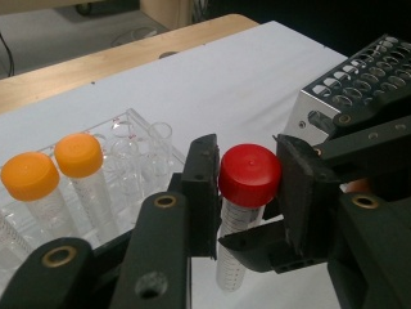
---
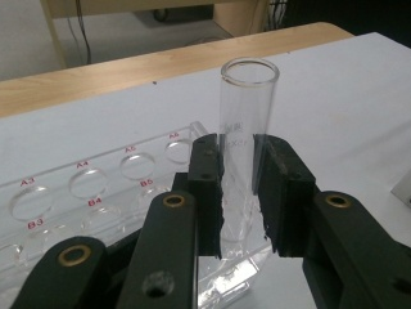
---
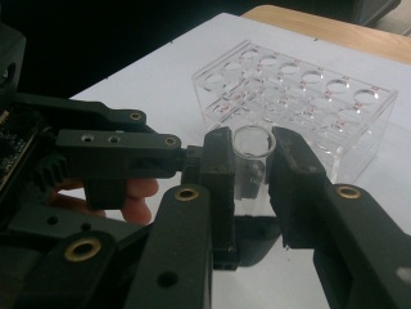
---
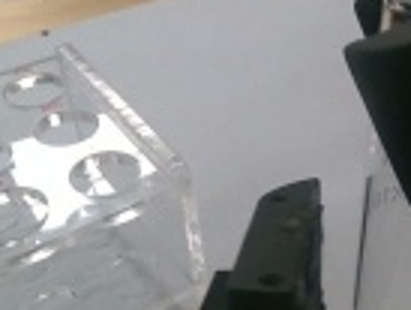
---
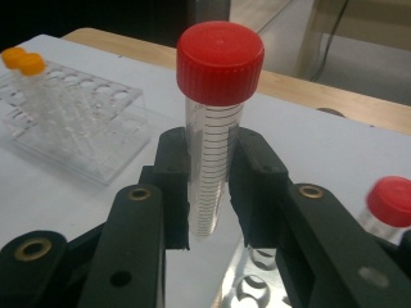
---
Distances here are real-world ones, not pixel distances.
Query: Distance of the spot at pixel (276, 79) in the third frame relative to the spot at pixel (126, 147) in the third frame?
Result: The real-world distance between the spot at pixel (126, 147) in the third frame and the spot at pixel (276, 79) in the third frame is approximately 16.4cm.
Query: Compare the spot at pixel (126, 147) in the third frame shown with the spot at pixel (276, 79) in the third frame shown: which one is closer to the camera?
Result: In the depth comparison of the spot at pixel (126, 147) in the third frame shown and the spot at pixel (276, 79) in the third frame shown, the closer one is the spot at pixel (126, 147) in the third frame shown.
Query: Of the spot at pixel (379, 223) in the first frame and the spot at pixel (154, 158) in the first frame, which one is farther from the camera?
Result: Between the spot at pixel (379, 223) in the first frame and the spot at pixel (154, 158) in the first frame, the one that lies farther from the camera is the spot at pixel (154, 158) in the first frame.
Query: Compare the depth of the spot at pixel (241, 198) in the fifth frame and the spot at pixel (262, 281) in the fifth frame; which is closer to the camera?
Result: Comparing the spot at pixel (241, 198) in the fifth frame and the spot at pixel (262, 281) in the fifth frame, the smaller distance from the camera belongs to the spot at pixel (241, 198) in the fifth frame.
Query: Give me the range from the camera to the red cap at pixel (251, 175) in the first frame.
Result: Along the camera's viewing axis, the red cap at pixel (251, 175) in the first frame is 9.6cm out.
